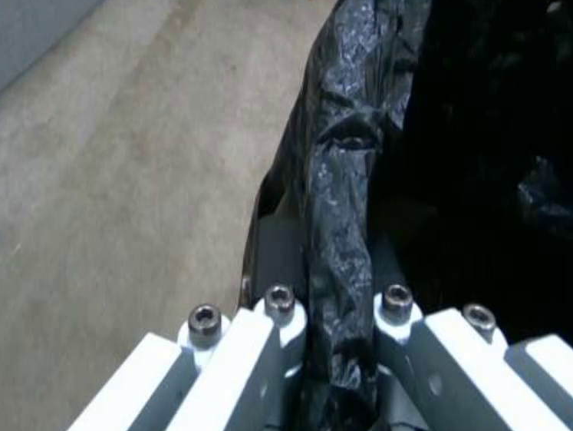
The camera is separated from the black bag seen at x=341, y=166 by 0.098 meters.
From where the picture was taken, the spot at pixel x=225, y=13 is about 0.933 meters away.
Between the spot at pixel x=15, y=391 and the spot at pixel x=55, y=190, the one that lies farther from the camera is the spot at pixel x=55, y=190.
In camera coordinates, the spot at pixel x=69, y=78 has a depth of 0.626 meters.
As far as I can tell, the spot at pixel x=133, y=45 is 0.734 meters from the camera.
Of the two, the spot at pixel x=9, y=114 and the spot at pixel x=263, y=110, the one nearest the camera is the spot at pixel x=9, y=114.
